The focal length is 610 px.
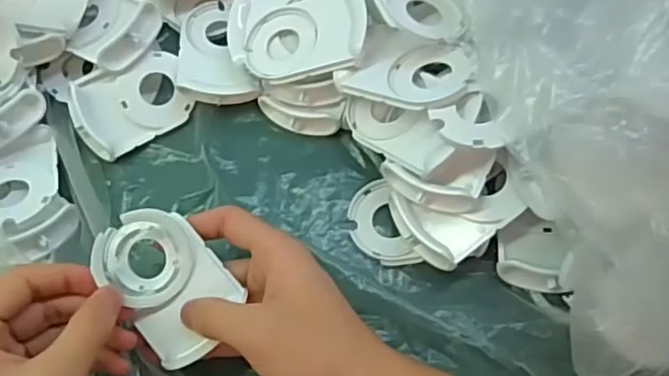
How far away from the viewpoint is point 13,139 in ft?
1.271

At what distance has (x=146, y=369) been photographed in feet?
1.099

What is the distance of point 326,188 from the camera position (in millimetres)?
397

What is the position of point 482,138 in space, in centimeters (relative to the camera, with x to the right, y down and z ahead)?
(7.9, -2.7, 33.1)

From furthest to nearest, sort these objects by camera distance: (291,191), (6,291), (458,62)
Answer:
(291,191), (458,62), (6,291)

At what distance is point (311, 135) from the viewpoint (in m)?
0.416

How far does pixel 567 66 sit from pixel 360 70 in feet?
0.400

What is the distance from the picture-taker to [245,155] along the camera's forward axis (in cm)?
40.6

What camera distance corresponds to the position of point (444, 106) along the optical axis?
1.137 feet

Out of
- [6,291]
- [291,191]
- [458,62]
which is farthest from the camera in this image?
[291,191]

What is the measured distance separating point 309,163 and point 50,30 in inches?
7.77

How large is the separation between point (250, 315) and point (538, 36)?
0.194 m

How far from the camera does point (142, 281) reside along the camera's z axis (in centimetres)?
32.6

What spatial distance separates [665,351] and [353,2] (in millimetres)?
255

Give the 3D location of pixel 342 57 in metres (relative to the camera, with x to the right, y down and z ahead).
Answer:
(0.005, -0.080, 0.374)

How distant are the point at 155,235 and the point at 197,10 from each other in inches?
7.62

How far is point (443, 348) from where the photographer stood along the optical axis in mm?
355

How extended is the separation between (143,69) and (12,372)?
0.223 m

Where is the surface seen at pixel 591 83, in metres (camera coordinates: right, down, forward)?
(0.122, -0.050, 0.299)

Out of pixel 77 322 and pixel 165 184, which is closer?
pixel 77 322

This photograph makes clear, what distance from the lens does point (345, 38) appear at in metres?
0.376

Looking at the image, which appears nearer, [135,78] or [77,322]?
[77,322]

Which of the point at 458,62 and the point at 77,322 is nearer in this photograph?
the point at 77,322
